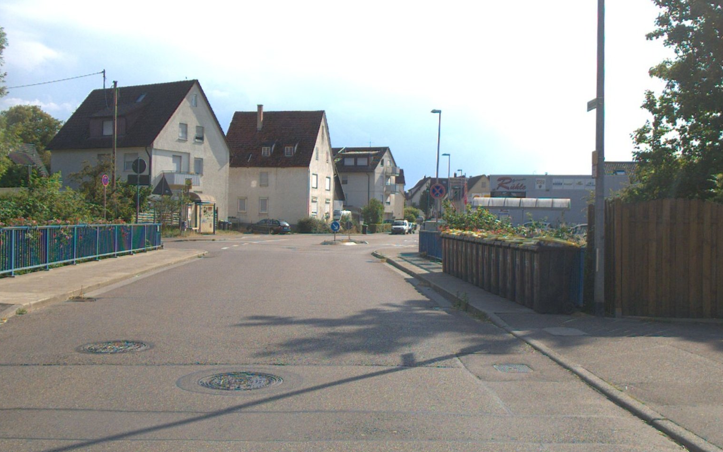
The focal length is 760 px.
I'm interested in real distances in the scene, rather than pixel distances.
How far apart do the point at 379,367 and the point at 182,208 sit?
4024cm

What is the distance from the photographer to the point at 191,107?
209ft

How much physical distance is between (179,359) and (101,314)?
3.85m

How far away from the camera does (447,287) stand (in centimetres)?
1661

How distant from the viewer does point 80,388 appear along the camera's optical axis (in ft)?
23.0

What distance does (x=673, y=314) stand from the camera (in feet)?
39.7

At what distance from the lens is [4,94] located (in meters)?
28.8

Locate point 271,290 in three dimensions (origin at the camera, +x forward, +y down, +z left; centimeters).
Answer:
(1559, 125, 184)

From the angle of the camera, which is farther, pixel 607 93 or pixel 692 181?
pixel 692 181

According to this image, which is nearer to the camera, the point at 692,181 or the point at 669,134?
the point at 692,181

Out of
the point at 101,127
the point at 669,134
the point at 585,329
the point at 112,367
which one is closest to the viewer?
the point at 112,367

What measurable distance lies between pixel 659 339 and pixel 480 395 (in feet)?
13.0

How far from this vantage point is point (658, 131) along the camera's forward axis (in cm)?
2595

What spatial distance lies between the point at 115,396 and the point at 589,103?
28.7ft

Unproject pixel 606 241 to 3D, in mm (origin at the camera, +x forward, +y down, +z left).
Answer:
(12934, 251, -4143)

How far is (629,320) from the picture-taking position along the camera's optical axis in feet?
39.0

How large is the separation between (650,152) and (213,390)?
19.8 m

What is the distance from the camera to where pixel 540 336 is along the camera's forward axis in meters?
10.2

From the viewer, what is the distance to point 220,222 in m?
66.2

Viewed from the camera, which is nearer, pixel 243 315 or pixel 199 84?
pixel 243 315

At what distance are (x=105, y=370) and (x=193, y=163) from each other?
58.0 meters

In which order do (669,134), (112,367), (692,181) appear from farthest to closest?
(669,134) → (692,181) → (112,367)

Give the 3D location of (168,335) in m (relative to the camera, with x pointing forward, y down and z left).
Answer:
(9.82, 1.35, 2.49)
